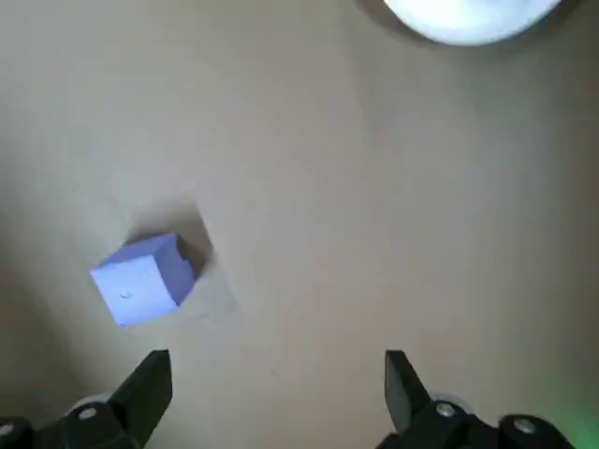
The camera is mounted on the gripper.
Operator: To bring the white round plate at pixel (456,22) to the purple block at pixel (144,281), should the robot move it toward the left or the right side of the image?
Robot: left
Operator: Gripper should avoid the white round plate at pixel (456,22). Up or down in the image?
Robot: down
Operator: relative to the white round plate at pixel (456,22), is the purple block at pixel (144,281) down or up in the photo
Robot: down
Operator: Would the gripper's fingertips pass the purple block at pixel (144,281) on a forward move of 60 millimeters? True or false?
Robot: False.
